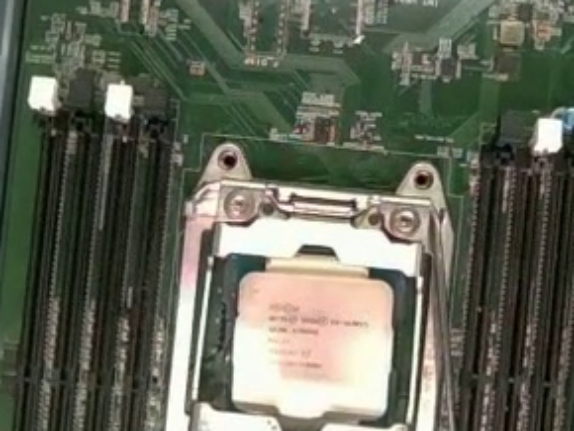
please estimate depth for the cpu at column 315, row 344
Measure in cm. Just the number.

21.7

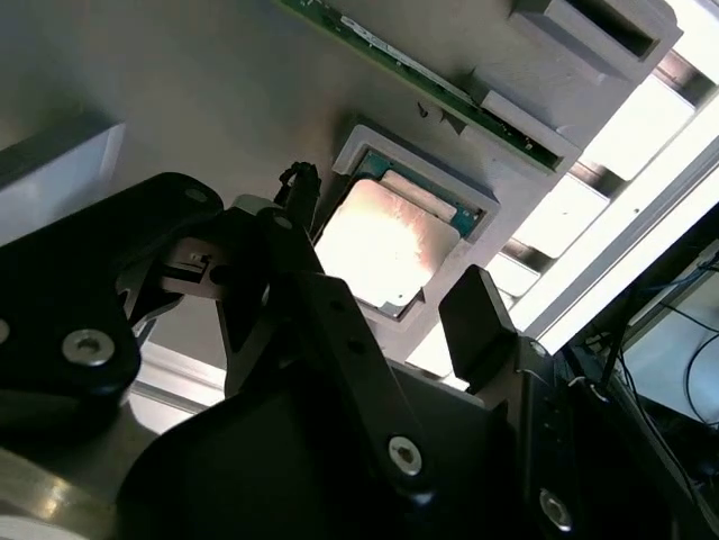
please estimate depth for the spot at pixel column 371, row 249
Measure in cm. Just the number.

15.8

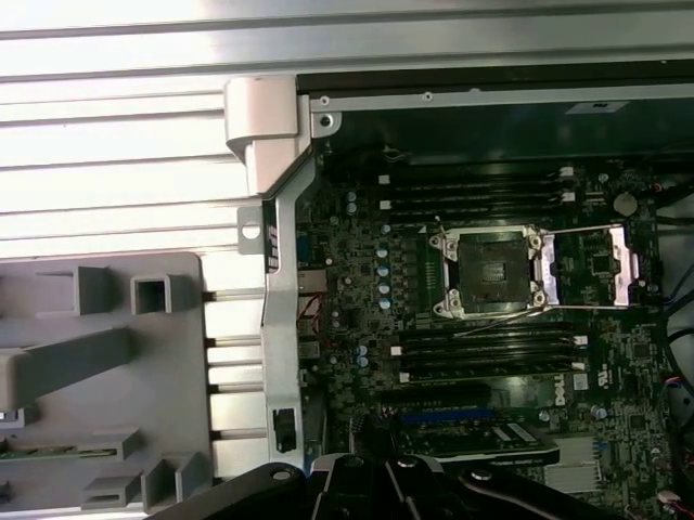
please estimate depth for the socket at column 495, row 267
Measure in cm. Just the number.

35.2

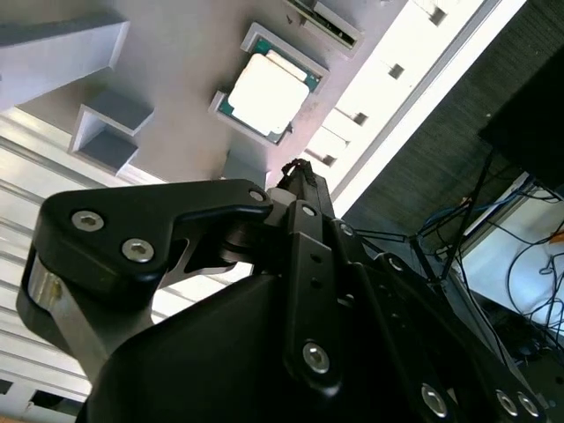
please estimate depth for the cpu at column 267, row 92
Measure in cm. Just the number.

22.6

